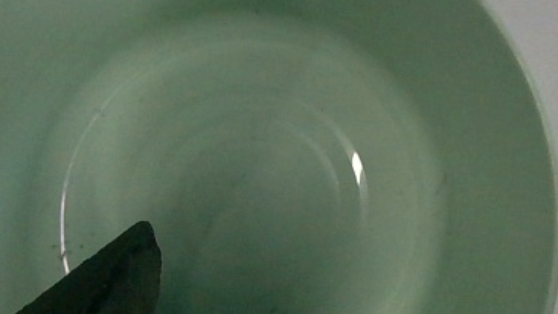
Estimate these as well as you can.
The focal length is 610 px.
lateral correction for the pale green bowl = left
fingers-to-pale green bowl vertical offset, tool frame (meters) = 0.003 up
